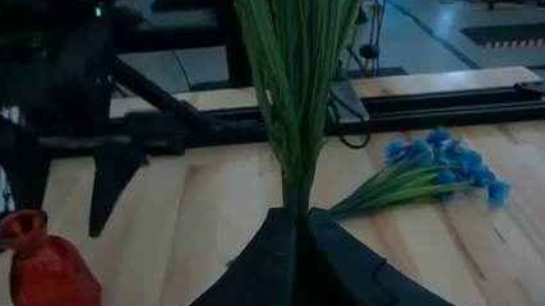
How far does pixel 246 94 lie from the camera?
2.250ft

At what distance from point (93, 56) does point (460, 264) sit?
36.7 centimetres

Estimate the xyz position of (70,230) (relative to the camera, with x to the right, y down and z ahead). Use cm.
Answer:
(-21.9, 8.4, 44.1)

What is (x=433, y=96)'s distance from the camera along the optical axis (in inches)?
24.04

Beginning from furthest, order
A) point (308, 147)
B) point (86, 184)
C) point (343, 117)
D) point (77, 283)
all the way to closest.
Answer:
point (343, 117), point (86, 184), point (77, 283), point (308, 147)

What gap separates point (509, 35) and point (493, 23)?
0.28 meters

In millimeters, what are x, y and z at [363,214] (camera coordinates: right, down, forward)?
(95, 65, 438)

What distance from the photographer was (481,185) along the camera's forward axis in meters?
0.44

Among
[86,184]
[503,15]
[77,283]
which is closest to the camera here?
[77,283]

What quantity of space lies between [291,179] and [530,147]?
521 millimetres

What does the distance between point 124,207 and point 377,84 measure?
434mm

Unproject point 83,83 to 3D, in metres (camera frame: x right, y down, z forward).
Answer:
(-0.147, -0.054, 0.318)

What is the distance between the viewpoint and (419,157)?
475 millimetres

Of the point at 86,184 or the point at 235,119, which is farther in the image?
the point at 235,119

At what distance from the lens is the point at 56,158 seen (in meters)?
0.57

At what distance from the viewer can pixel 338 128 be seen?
56.8 cm

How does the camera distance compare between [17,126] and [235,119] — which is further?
[235,119]

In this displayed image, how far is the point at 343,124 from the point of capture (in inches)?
22.27

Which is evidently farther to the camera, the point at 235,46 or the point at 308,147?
the point at 235,46

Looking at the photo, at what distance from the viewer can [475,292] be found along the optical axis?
35.0cm

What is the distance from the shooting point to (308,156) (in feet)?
0.36

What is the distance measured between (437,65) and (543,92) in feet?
7.56

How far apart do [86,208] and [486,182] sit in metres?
0.44
